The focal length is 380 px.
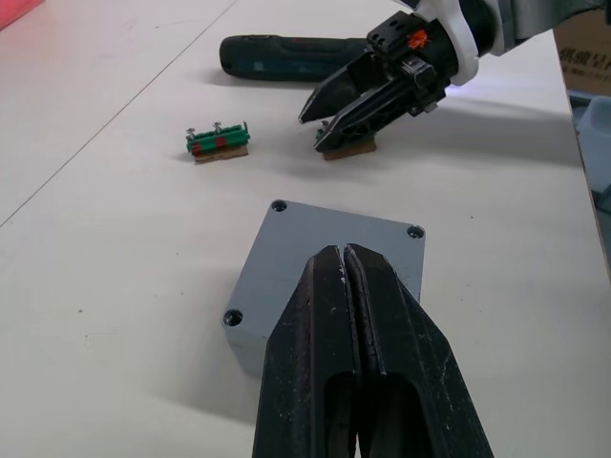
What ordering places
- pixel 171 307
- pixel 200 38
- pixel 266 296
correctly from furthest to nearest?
1. pixel 200 38
2. pixel 171 307
3. pixel 266 296

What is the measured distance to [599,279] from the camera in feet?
0.731

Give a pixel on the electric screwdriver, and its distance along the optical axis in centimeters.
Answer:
[291, 56], 32.8 centimeters

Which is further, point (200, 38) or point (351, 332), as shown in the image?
point (200, 38)

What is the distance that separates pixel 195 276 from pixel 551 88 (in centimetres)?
37.3

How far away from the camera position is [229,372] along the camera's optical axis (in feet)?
0.628

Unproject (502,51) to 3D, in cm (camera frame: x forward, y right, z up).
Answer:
(25.0, 13.3, 11.9)

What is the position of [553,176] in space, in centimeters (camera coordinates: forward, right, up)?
(28.1, 18.8, 3.9)

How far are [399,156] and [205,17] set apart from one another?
345 millimetres

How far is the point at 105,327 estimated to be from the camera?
208 millimetres

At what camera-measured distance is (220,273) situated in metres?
0.229

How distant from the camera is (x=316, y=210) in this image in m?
0.182

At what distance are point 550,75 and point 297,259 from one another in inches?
14.42

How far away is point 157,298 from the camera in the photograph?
0.718ft

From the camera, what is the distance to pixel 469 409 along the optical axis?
56 mm

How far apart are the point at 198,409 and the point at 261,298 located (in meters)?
0.070

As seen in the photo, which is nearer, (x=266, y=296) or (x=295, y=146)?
(x=266, y=296)

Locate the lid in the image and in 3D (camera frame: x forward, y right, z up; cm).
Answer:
(297, 246), at (17.0, -0.4, -0.9)

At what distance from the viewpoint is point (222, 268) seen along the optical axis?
9.12 inches
